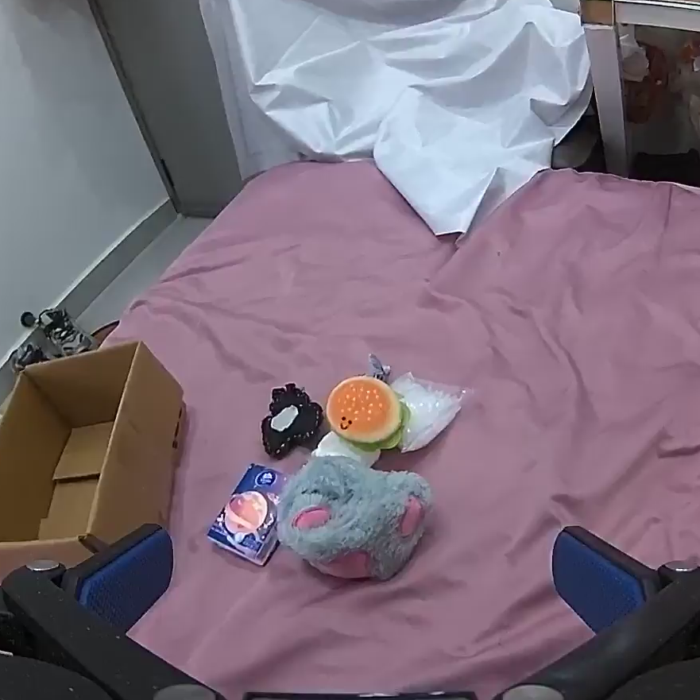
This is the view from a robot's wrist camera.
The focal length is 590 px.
- Along its longest axis, how long is the grey plush located at [364, 499]?
- 97 mm
- Roughly how far is the cardboard box located at [81, 459] from the white sheet located at [350, 43] in the actual scene?
- 766 mm
- Range to the cardboard box located at [81, 459]?
- 551 mm
- I want to know how far the grey plush located at [364, 499] is from the camera.
- 371 mm
